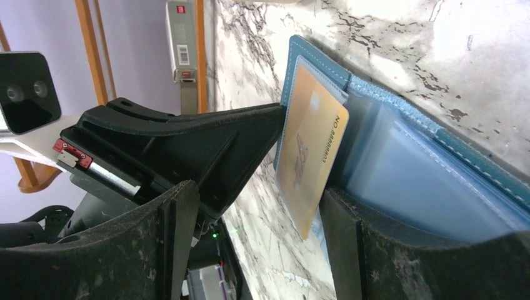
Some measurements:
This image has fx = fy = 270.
Can you tell how far the tan credit card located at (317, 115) is from the camera?
A. 89 millimetres
B. 129 millimetres
C. 61 millimetres
D. 42 millimetres

B.

How far laterally do the gripper fingers have to travel to be aligned with the tan credit card?
A. 29 millimetres to the left
B. 29 millimetres to the right

B.

The card holder located at (409, 169) is how far from the camera?
A. 23 millimetres
B. 11 millimetres
C. 47 millimetres
D. 94 millimetres

D.

For the card holder located at (409, 169), what's the left/right correction for the gripper?
A. 55 millimetres to the right
B. 55 millimetres to the left

A.

